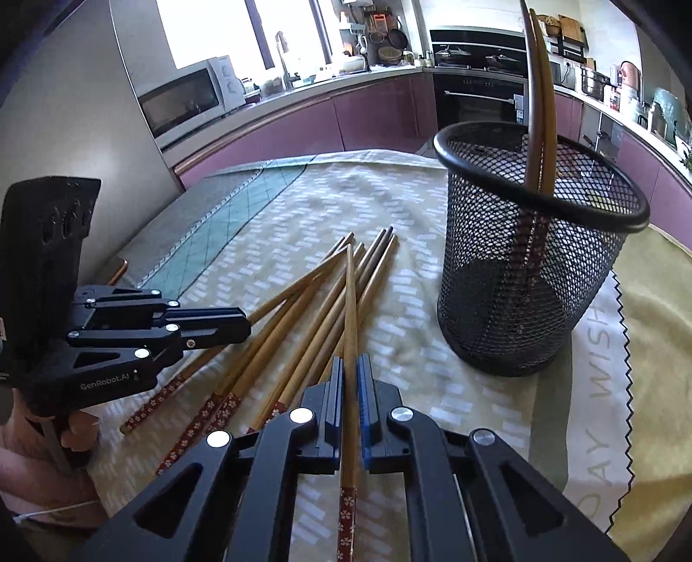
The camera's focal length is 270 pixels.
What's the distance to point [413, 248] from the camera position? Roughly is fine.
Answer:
I'd estimate 18cm.
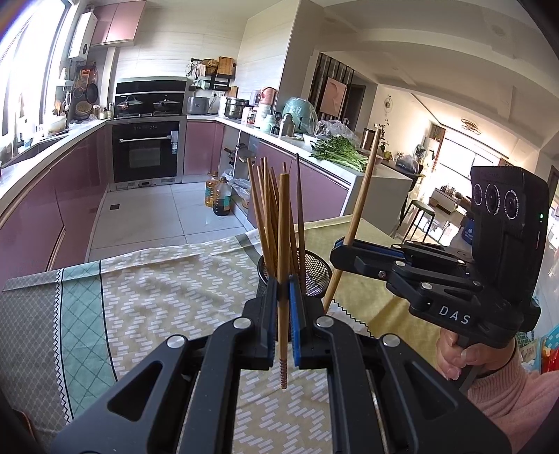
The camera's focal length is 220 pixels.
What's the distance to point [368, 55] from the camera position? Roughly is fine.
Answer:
I'd estimate 248cm.
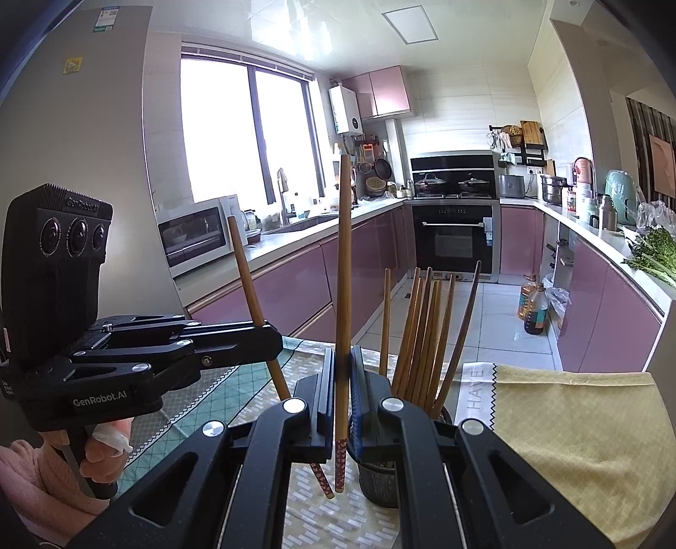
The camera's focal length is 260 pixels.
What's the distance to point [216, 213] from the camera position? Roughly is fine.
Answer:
I'd estimate 90cm.
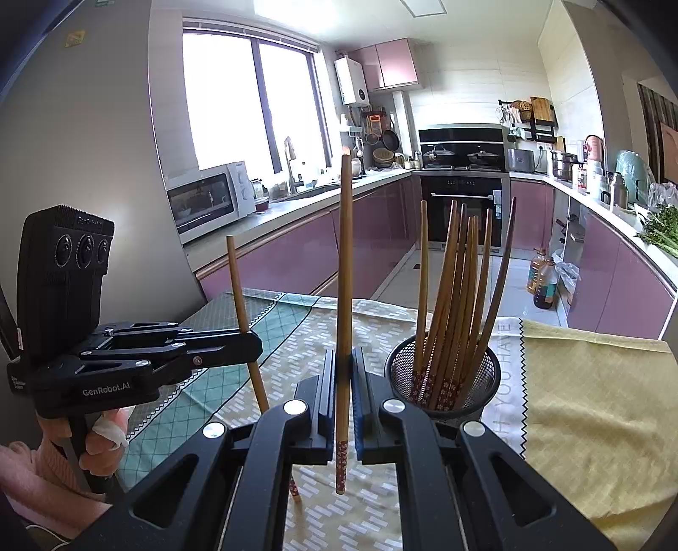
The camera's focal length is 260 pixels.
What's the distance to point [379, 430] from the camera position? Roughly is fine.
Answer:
I'd estimate 7cm.
